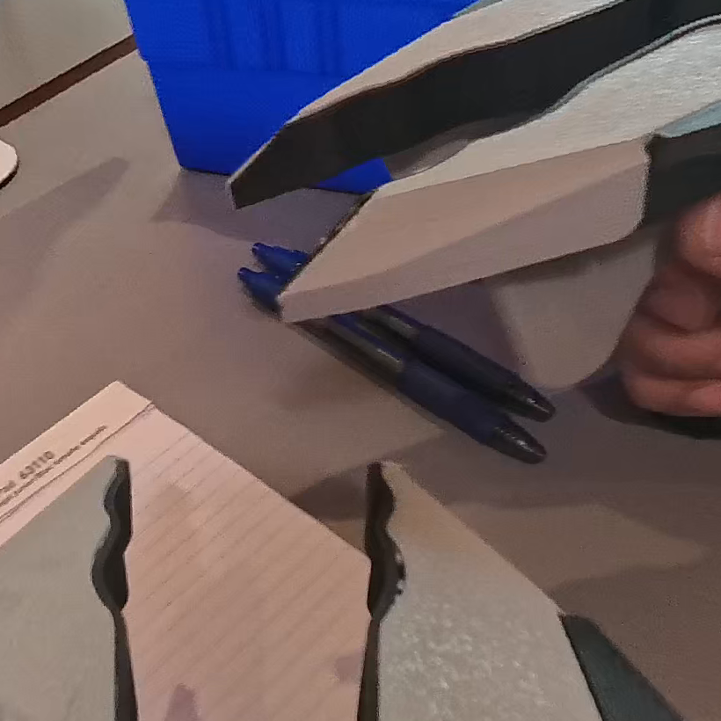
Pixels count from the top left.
Where along the depth axis is pixel (261,275), counting from the camera?
A. 293 mm
B. 473 mm
C. 763 mm
D. 182 mm
Answer: A
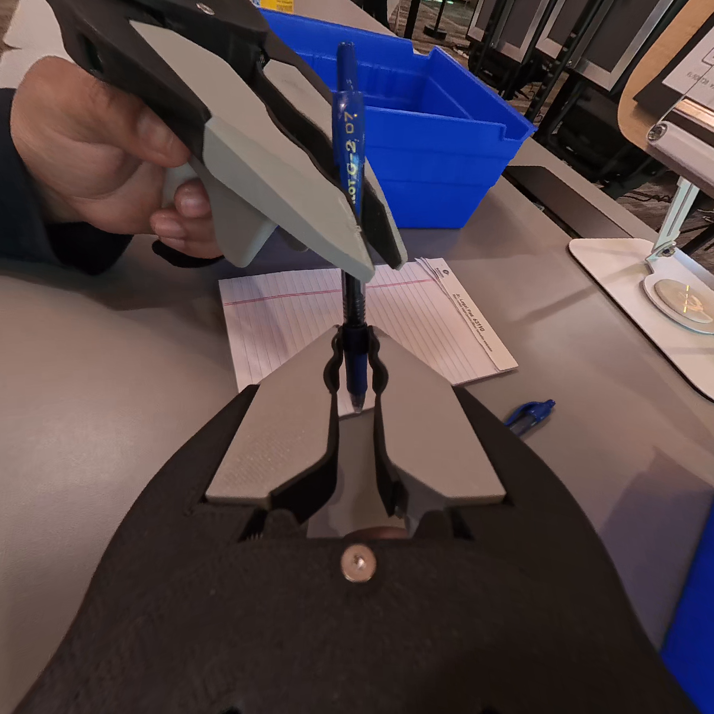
Where along the depth axis is the blue pen seen at (350,154), counting from the camera?
A. 202 mm
B. 421 mm
C. 97 mm
Answer: C
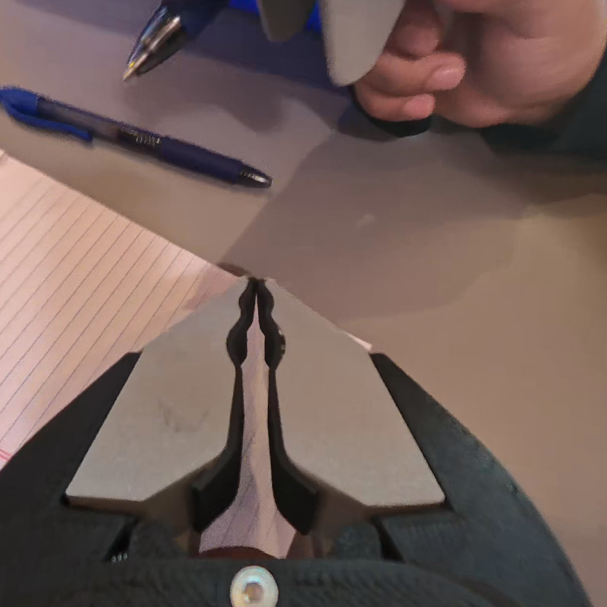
Where along the depth axis is pixel (573,506), counting from the camera?
A. 257 mm
B. 171 mm
C. 114 mm
D. 75 mm
Answer: B
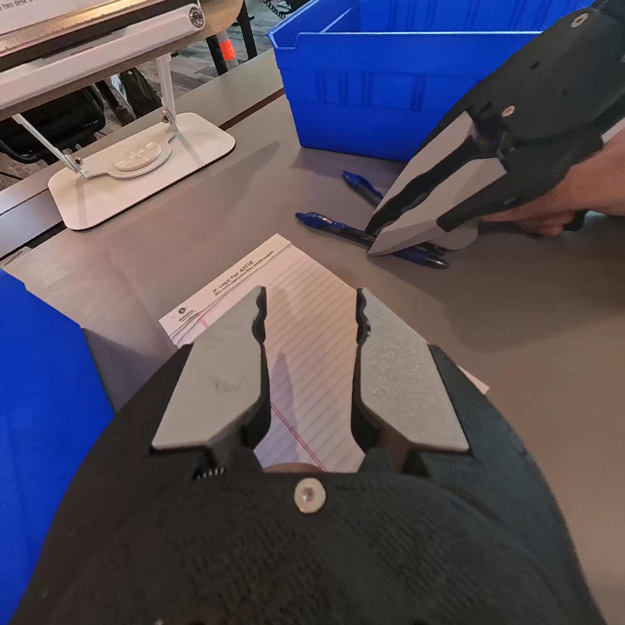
Where along the depth axis is pixel (444,293), counting from the camera?
A. 195 mm
B. 363 mm
C. 105 mm
Answer: A
